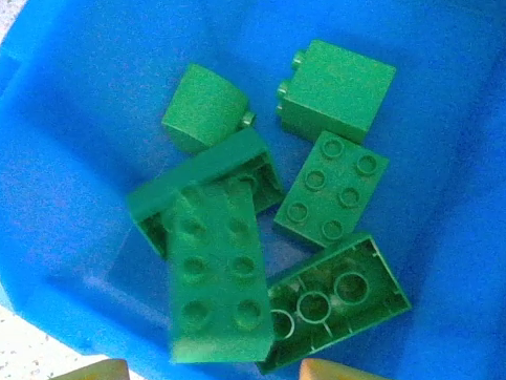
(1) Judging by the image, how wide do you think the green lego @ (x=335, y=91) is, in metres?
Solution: 0.04 metres
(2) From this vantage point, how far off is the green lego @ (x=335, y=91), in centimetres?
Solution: 17 centimetres
